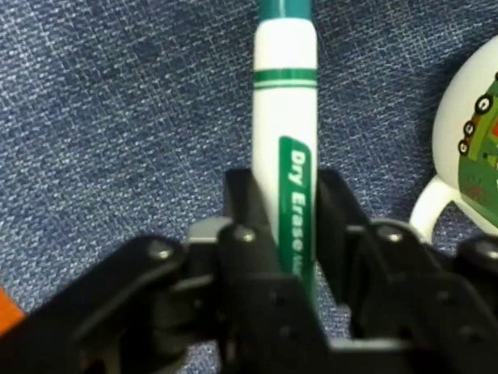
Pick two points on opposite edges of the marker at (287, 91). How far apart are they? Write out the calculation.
Actual span ≈ 1.7 cm
Endpoints: (254, 91), (316, 92)
Apparent span = √((316 − 254)² + (92 − 91)²) = 62 px
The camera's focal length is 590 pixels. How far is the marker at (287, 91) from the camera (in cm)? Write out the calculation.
Distance from the camera = focal length × actual span ÷ apparent span = 590 × 1.7 ÷ 62 = 16.2 cm
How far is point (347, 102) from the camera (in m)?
0.31
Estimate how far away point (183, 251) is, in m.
0.12
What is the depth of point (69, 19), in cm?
26.0
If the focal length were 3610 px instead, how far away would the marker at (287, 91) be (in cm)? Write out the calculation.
Distance from the camera = focal length × actual span ÷ apparent span = 3610 × 1.7 ÷ 62 = 99.0 cm
